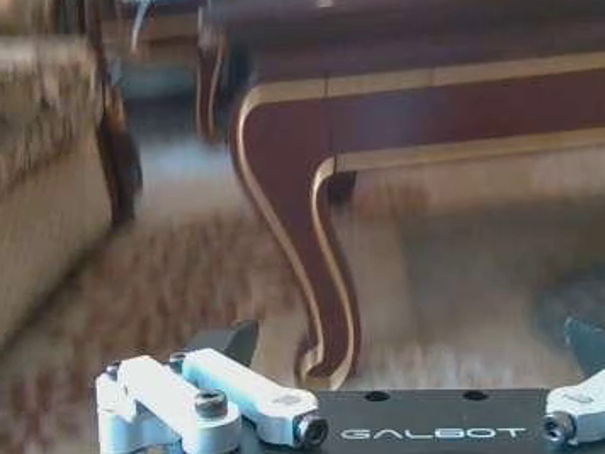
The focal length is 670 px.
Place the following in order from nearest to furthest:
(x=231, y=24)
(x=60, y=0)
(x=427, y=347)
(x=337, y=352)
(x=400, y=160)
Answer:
(x=231, y=24) → (x=400, y=160) → (x=337, y=352) → (x=427, y=347) → (x=60, y=0)

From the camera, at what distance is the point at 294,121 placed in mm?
782

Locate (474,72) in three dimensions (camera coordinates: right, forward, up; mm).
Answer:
(198, 745, 178)

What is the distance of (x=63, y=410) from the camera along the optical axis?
97.8 centimetres

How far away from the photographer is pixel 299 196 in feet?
2.69

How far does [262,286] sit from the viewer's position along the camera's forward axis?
4.092ft

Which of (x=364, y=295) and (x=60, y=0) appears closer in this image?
(x=364, y=295)

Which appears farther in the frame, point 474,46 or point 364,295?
point 364,295

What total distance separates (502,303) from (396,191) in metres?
0.61

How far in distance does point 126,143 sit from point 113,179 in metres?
0.10

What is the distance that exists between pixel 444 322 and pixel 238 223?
2.159ft

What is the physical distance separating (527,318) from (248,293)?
49.3 centimetres

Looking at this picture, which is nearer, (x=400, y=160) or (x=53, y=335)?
(x=400, y=160)

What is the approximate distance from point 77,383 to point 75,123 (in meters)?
0.46

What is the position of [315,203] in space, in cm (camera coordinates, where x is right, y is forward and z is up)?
(1.7, 82.4, 3.0)

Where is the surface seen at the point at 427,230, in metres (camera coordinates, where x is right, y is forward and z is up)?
(0.262, 1.385, -0.007)

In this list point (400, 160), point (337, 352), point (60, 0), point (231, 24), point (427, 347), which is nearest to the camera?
point (231, 24)

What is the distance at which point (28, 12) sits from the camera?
131.7 cm

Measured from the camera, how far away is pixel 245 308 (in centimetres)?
117.5

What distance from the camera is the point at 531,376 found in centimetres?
87.5

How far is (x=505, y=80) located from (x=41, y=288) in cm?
86.4

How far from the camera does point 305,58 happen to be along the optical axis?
750mm

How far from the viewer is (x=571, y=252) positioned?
1188 millimetres
